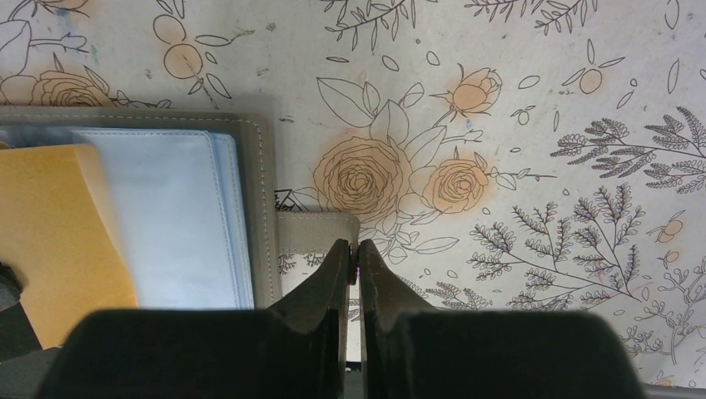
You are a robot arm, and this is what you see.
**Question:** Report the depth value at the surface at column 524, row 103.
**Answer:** 141mm

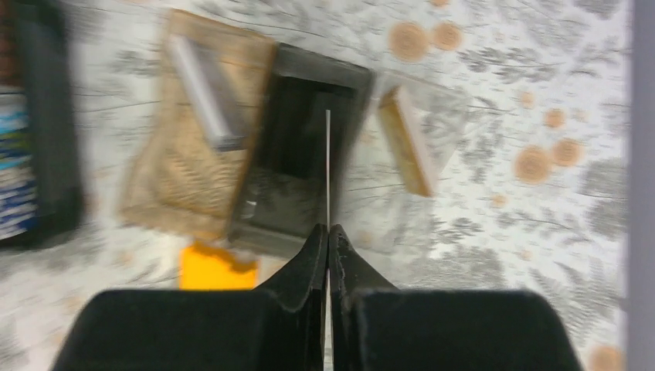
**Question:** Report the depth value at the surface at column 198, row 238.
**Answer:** 315mm

